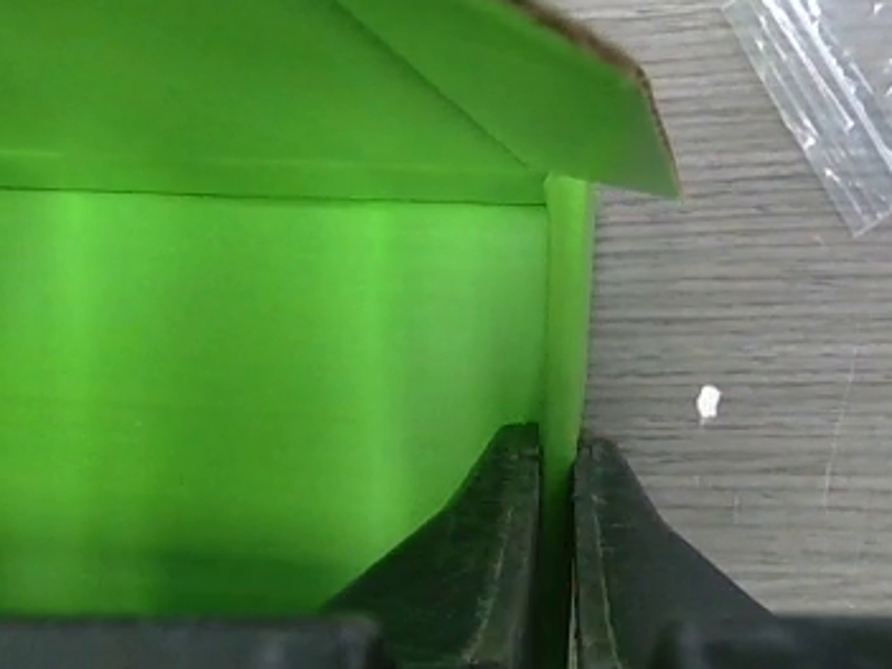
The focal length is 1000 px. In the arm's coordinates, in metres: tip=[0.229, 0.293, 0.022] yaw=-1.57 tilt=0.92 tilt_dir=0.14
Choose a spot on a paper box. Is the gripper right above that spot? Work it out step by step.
Paper box: at (189, 176)
Spot straight below the gripper: (554, 462)
Offset right in the image ≈ -0.058 m
Offset up in the image ≈ 0.043 m
Image right, in the arm's axes = (cos(yaw), sin(yaw)) = (cos(-1.57), sin(-1.57)) = (0.001, -1.000)
Image up, in the arm's axes = (-sin(yaw), cos(yaw)) = (1.000, 0.001)
Move = offset right · image right + offset up · image up = -0.058 · (0.001, -1.000) + 0.043 · (1.000, 0.001) = (0.043, 0.058) m
New position = tip + move = (0.229, 0.293) + (0.043, 0.058) = (0.272, 0.351) m
Length of the move = √(0.043² + 0.058²) = 0.072 m
Lined up (within 0.02 m)? 0.072 ≥ 0.02, so no
